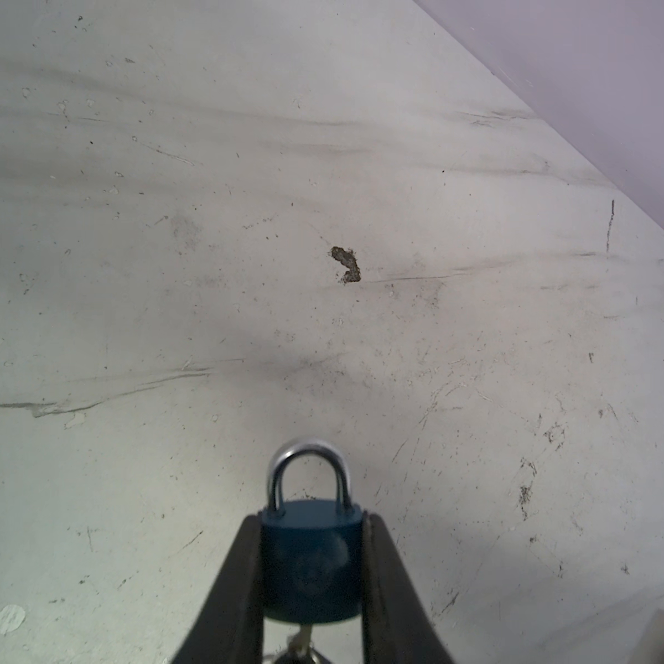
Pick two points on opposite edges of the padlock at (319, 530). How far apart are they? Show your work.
Real size ≈ 2.2 cm
Edge pixels: (262, 530), (361, 530)
Size in pixels = 361 - 262 = 99 px
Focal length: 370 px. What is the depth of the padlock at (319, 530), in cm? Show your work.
Distance from the camera = focal length * real size / size in pixels = 370 * 2.2 / 99 = 8.2 cm
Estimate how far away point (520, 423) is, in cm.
34.7
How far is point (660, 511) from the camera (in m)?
0.414
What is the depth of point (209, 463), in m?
0.235
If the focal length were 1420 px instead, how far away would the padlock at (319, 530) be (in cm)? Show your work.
Distance from the camera = focal length * real size / size in pixels = 1420 * 2.2 / 99 = 31.6 cm
